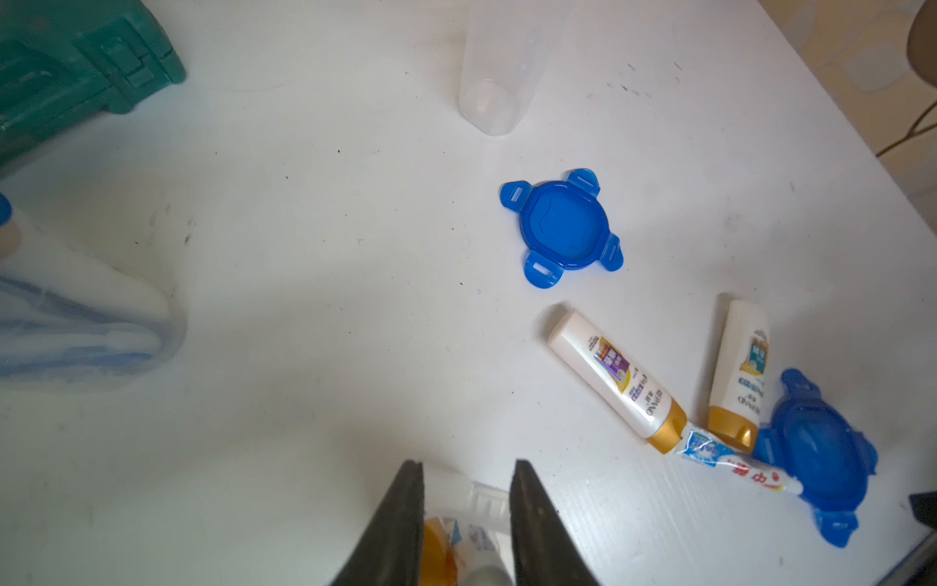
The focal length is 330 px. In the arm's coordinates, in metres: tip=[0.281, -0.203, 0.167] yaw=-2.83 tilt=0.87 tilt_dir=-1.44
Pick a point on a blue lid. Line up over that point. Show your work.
Blue lid: pixel (567, 235)
Spot straight below the gripper: (423, 450)
Gap right in the image ≈ 0.124 m
Gap up in the image ≈ 0.168 m
Image right, in the arm's axes = (cos(yaw), sin(yaw)) = (cos(-2.83), sin(-2.83)) = (-0.952, -0.307)
Image up, in the arm's axes = (-sin(yaw), cos(yaw)) = (0.307, -0.952)
Move = gap right · image right + gap up · image up = 0.124 · (-0.952, -0.307) + 0.168 · (0.307, -0.952) = (-0.066, -0.198) m
Target = tip + move = (0.281, -0.203) + (-0.066, -0.198) = (0.215, -0.401) m
Distance to move = √((-0.066)² + (-0.198)²) = 0.209 m
Already lined up (within 0.02 m)? 0.209 ≥ 0.02, so no
